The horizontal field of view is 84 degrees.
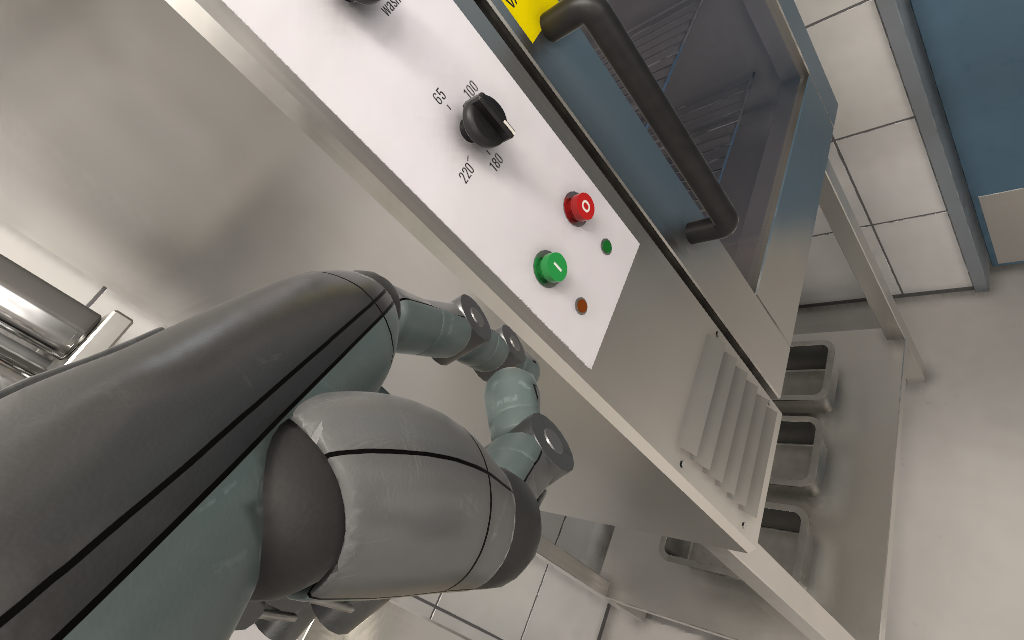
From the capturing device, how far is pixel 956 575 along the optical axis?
122.8 centimetres

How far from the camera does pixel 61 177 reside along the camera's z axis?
0.571m

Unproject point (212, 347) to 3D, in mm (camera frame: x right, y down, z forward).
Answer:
(-45, 4, 86)

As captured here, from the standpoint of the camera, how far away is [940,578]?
1.242m

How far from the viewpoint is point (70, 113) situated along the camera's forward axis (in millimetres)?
451

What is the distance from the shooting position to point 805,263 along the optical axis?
0.870 meters

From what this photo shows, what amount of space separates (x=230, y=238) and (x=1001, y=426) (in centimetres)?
165.9

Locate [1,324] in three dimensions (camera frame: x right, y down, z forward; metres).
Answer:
(-0.574, 0.005, 0.644)

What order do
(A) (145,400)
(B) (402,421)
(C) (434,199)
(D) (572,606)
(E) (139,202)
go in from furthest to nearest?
(D) (572,606)
(E) (139,202)
(C) (434,199)
(B) (402,421)
(A) (145,400)

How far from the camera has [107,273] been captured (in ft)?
2.622

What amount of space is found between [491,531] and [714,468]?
566mm

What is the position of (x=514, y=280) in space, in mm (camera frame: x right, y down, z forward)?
(2, -31, 446)

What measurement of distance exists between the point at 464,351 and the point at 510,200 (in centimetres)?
27.7

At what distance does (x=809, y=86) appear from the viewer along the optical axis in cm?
95.7

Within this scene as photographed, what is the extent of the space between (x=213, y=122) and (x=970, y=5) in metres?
1.412

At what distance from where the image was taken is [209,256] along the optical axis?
587mm

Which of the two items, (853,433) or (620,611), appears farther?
(620,611)

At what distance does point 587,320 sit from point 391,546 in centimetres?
42.3

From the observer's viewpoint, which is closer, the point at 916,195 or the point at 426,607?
the point at 426,607

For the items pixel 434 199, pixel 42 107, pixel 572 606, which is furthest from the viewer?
pixel 572 606

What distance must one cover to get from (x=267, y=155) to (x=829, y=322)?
1844mm

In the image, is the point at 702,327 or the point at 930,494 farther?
the point at 930,494

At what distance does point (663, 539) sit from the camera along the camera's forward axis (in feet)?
4.533
